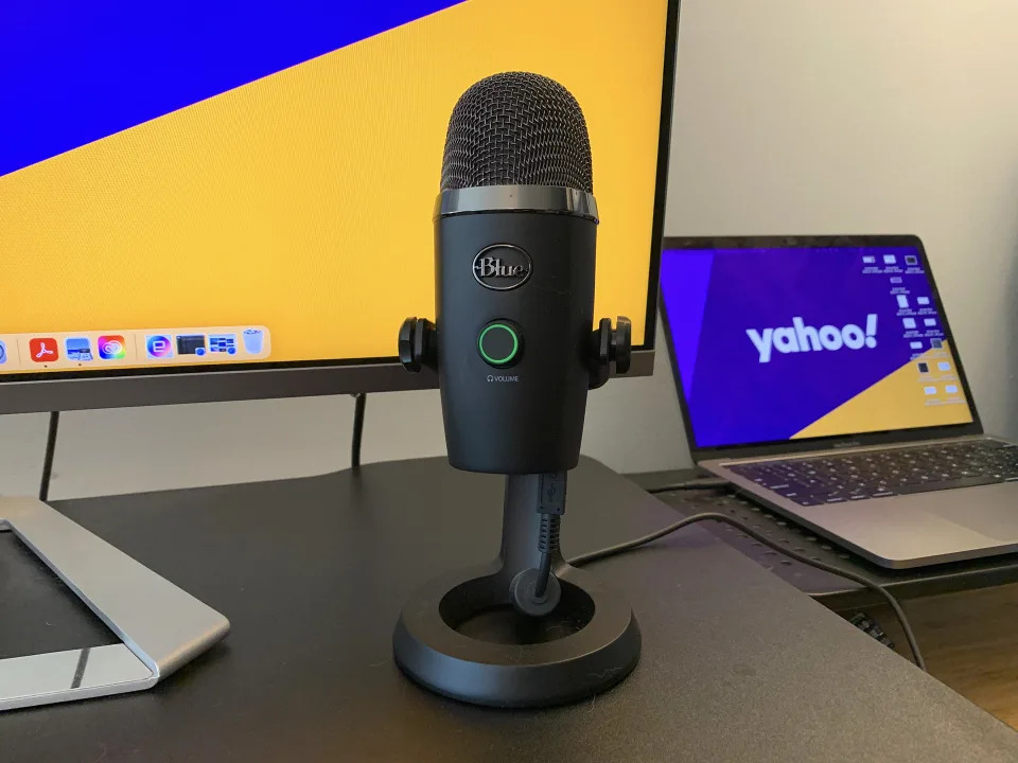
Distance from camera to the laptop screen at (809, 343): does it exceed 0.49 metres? Yes.
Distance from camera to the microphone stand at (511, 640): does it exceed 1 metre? No.
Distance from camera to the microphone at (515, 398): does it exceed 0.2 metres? Yes.
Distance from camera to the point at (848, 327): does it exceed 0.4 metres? Yes.
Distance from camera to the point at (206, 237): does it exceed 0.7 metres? No.
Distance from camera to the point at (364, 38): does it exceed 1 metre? No.
